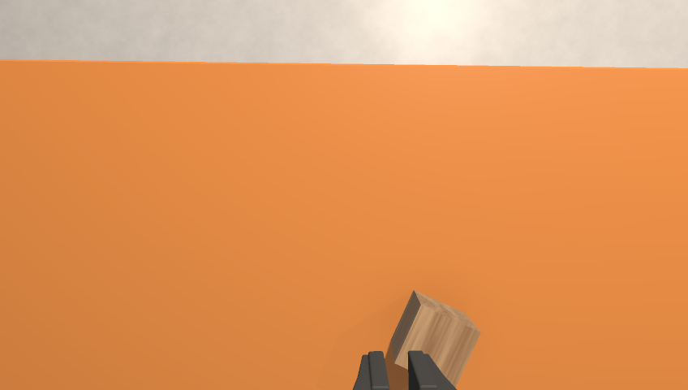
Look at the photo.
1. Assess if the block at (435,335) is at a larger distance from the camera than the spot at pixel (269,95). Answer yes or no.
No.
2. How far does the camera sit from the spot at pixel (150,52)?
1091 millimetres.
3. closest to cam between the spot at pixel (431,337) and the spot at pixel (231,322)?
The spot at pixel (431,337).
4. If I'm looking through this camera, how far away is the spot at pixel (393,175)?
316 millimetres.
